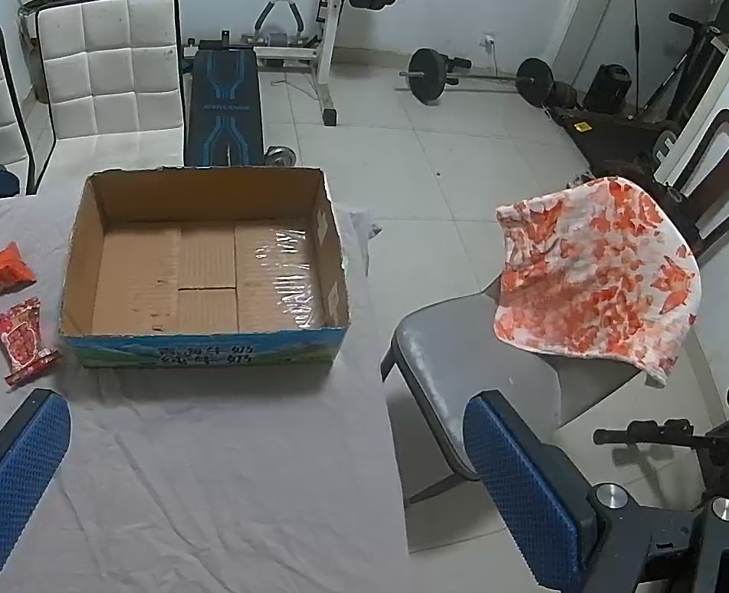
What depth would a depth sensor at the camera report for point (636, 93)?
2.86 meters.
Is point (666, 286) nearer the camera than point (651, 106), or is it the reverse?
Point (666, 286).
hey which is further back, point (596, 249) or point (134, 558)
Point (596, 249).
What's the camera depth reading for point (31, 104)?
1.71 meters.
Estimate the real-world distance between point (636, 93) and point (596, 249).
2.83 meters.
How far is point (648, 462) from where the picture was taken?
1.48 meters.
